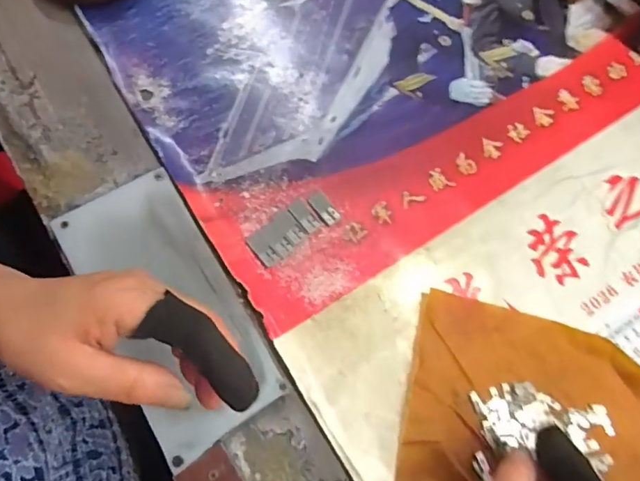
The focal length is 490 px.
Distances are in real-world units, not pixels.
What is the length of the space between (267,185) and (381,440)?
0.673ft

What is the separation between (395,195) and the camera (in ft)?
1.305

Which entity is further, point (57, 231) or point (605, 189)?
point (605, 189)

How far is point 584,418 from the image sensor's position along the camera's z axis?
1.187 ft

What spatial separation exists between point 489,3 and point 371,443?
392mm

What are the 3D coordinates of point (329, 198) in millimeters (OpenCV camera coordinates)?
(7, -34, 391)

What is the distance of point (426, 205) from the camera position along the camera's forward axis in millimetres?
398

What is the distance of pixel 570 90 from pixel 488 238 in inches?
6.17

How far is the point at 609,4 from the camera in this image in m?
0.460

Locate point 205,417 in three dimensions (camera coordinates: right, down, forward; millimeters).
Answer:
(-79, 120, 335)

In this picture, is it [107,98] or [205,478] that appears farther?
[107,98]

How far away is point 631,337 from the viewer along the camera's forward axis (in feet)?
1.251

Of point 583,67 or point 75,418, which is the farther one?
point 583,67

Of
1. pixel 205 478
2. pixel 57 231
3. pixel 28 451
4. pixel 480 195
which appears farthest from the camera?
pixel 480 195

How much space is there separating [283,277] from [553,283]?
206 mm

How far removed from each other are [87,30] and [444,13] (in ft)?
1.052

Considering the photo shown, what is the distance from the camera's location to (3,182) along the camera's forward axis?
0.588 metres

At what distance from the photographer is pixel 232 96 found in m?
0.413

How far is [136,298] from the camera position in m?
0.238

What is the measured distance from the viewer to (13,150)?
0.386m

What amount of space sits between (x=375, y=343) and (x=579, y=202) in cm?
20.3

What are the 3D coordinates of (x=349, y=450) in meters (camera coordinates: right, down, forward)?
(0.019, 0.142, 0.339)

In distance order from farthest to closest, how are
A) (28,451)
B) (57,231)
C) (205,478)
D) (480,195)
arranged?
(480,195) → (57,231) → (205,478) → (28,451)
